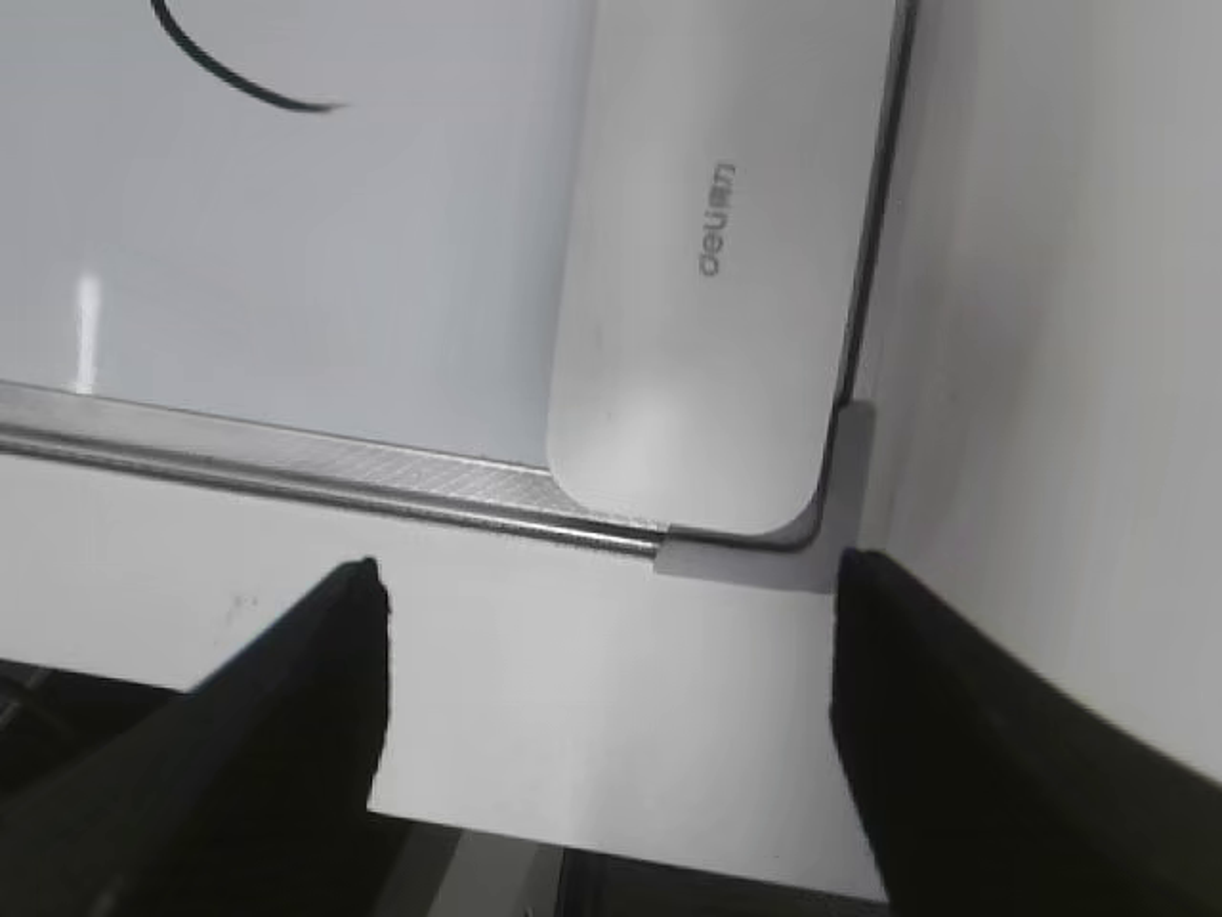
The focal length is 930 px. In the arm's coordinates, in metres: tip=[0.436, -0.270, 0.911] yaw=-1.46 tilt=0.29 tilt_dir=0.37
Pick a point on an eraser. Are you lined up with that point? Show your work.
Eraser: at (707, 268)
Where the gripper would land: (628, 480)
Gap right in the picture ≈ 0.016 m
Gap up in the picture ≈ 0.046 m
Picture right, in the arm's axes = (cos(yaw), sin(yaw)) = (cos(-1.46), sin(-1.46)) = (0.111, -0.994)
Picture up, in the arm's axes = (-sin(yaw), cos(yaw)) = (0.994, 0.111)
Move = gap right · picture right + gap up · picture up = 0.016 · (0.111, -0.994) + 0.046 · (0.994, 0.111) = (0.048, -0.011) m
New position = tip + move = (0.436, -0.270) + (0.048, -0.011) = (0.484, -0.281) m
Length of the move = √(0.048² + (-0.011)²) = 0.049 m
Lined up (within 0.02 m)? 0.049 ≥ 0.02, so no
